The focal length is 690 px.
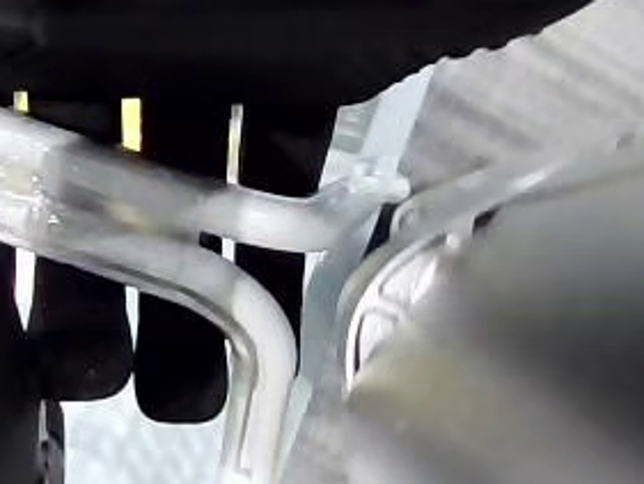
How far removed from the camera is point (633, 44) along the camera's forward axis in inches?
23.84

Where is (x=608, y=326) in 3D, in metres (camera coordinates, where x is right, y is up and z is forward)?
(0.063, -0.019, 0.168)

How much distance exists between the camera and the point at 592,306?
176 millimetres

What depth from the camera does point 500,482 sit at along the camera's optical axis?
0.512ft

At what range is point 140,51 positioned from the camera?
0.196ft

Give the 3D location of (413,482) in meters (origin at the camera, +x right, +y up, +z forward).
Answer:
(0.021, -0.057, 0.174)

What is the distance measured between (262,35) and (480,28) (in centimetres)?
2.1

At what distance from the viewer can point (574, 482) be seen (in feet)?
0.492

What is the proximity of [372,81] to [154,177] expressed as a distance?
0.108ft

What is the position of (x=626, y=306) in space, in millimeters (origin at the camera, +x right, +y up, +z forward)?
(67, -14, 169)

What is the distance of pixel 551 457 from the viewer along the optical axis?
15.4 cm

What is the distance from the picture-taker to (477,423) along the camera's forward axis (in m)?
0.171

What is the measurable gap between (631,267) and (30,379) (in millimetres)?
150

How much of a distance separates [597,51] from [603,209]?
1.444 ft

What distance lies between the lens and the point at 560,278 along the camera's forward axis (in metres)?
0.197

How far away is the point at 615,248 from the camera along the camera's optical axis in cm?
19.1
